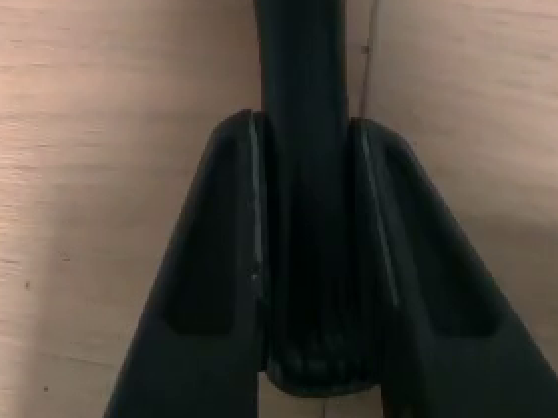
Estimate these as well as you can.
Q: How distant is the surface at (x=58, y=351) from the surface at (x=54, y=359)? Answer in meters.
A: 0.002m
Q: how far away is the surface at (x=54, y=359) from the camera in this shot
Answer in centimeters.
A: 14.8cm
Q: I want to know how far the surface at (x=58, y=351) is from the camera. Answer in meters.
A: 0.148m
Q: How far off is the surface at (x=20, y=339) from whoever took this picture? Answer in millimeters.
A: 147mm
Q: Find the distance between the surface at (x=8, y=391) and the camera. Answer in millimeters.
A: 147mm
